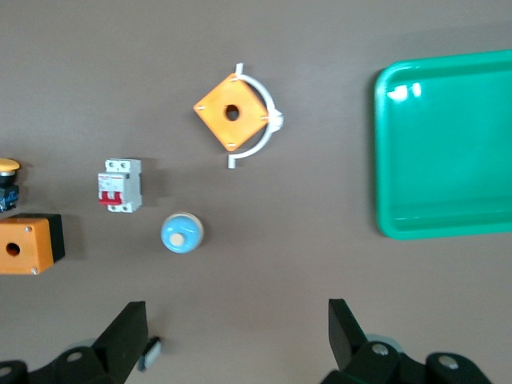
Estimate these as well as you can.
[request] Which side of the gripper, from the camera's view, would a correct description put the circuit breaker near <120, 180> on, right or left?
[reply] left
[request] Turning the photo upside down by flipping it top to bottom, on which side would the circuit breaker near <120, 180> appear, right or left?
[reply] left
